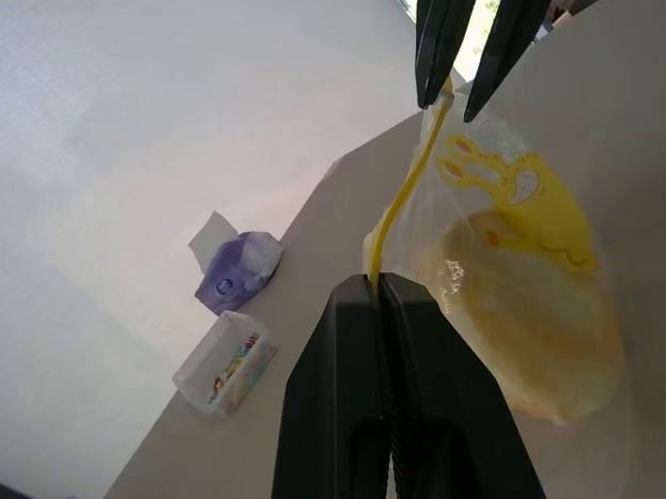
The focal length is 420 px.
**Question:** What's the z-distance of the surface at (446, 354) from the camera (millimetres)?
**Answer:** 69mm

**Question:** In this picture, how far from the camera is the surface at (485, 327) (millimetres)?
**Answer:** 156mm

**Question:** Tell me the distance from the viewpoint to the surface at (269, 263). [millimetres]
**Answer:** 661mm

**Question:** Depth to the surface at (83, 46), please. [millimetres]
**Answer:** 779mm

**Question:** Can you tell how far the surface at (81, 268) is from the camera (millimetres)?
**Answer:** 769mm

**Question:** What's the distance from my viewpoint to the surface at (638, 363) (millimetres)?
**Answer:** 167mm

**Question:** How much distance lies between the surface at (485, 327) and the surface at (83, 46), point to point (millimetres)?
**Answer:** 911mm

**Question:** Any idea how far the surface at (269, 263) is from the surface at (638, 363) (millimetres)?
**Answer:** 542mm

